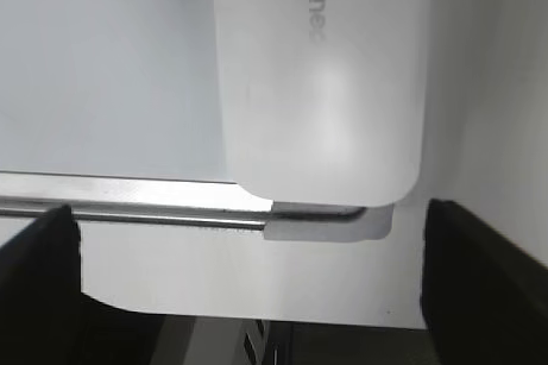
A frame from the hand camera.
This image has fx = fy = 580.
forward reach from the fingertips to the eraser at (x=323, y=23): 0.07 metres.
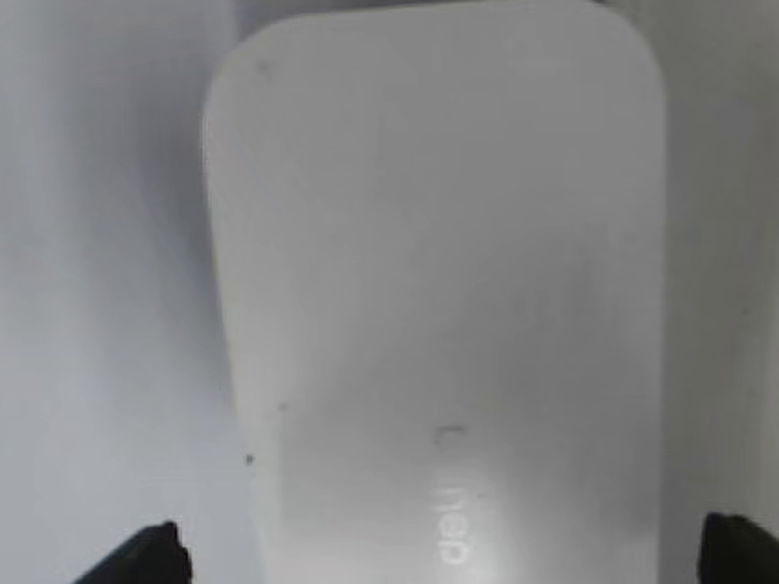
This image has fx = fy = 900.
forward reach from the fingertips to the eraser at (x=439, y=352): 0.02 metres.
